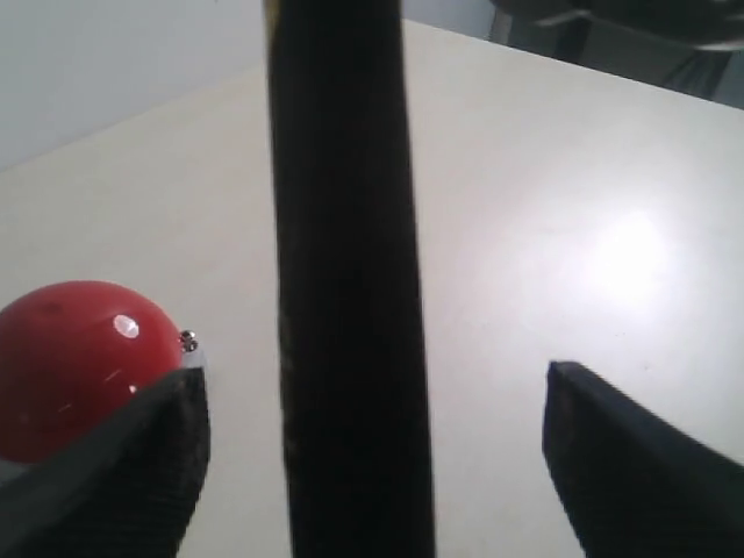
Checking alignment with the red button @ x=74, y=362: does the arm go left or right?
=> left
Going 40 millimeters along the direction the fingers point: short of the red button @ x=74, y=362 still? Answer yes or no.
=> yes
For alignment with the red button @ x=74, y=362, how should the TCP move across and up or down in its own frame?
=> 116 millimeters to the left and 47 millimeters down
